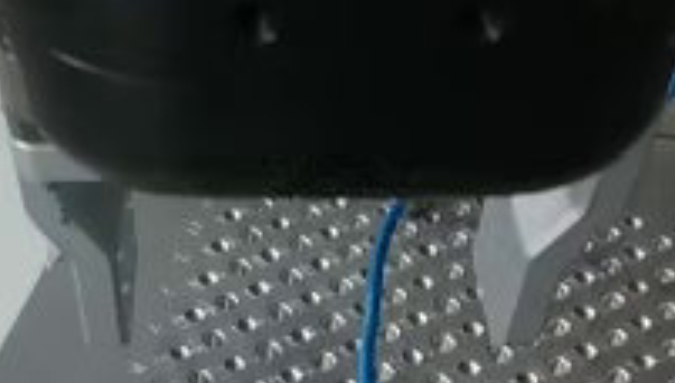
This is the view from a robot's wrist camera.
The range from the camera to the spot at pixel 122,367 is 0.348 metres.
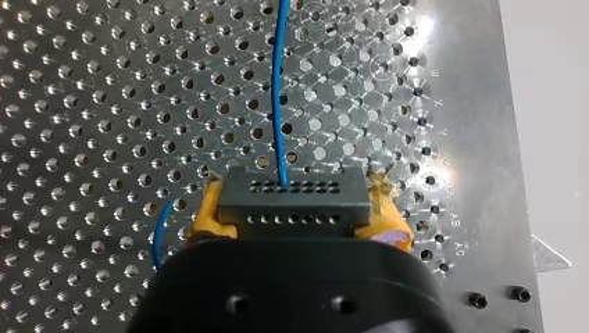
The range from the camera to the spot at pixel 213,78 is 0.283 metres.
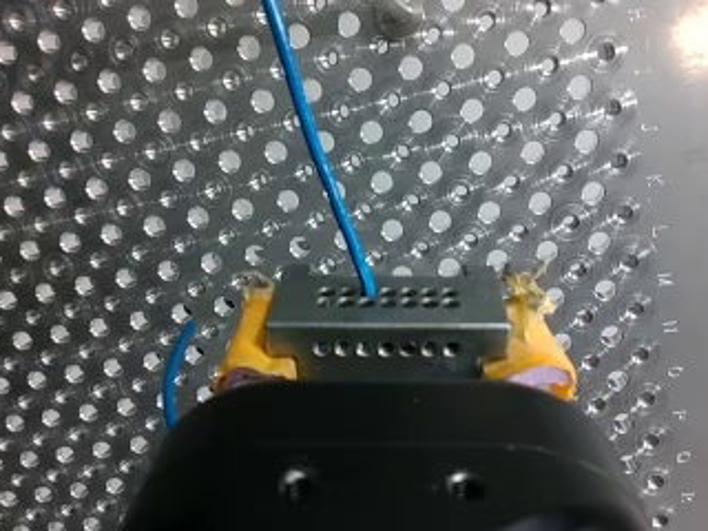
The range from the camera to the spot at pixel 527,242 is 0.266 metres.
